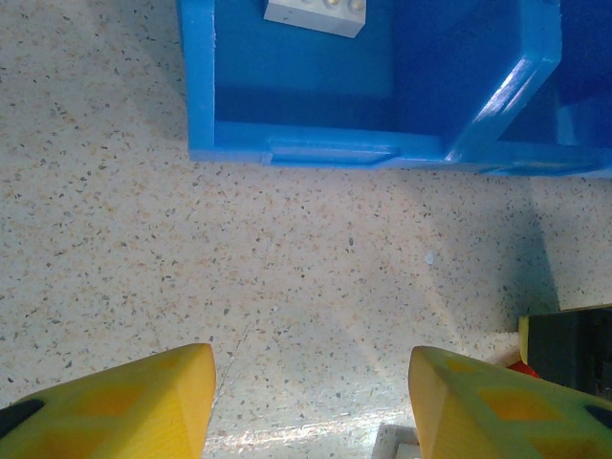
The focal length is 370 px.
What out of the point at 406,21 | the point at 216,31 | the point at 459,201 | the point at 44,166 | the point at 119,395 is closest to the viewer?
the point at 119,395

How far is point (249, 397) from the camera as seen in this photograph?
237 mm

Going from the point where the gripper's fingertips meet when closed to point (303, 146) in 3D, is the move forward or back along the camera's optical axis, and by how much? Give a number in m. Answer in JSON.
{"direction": "forward", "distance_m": 0.100}

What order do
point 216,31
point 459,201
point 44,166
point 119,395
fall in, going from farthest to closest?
point 459,201 > point 216,31 > point 44,166 > point 119,395

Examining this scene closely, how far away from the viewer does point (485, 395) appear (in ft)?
0.220

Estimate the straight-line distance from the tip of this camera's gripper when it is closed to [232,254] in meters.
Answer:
0.152

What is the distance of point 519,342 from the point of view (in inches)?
11.48

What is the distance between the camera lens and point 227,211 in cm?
23.6

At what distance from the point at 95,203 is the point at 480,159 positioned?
228 mm

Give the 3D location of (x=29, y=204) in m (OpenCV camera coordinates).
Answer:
(-0.155, -0.014, 0.206)

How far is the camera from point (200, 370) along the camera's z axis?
0.082m

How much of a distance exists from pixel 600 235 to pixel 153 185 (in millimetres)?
364

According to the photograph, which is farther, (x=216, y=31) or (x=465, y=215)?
(x=465, y=215)

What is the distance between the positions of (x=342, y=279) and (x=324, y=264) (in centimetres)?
1.7

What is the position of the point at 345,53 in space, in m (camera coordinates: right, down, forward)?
(0.027, -0.122, 0.256)

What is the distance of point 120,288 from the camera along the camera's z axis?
0.714 ft

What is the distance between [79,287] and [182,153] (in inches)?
3.85

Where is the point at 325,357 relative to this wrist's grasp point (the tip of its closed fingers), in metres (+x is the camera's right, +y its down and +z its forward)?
(0.012, 0.052, 0.158)

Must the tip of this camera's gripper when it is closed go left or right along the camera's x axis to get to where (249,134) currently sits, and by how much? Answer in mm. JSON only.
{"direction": "left", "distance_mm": 29}

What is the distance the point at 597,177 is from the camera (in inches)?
11.55

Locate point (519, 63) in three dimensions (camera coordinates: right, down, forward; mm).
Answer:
(97, -75, 167)

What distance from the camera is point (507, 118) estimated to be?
0.190 meters

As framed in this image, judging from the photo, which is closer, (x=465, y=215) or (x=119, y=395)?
(x=119, y=395)

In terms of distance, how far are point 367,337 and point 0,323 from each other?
0.719ft

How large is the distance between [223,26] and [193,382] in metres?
0.227

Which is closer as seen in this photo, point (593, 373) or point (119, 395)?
point (119, 395)

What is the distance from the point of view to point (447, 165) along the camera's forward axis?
0.229 m
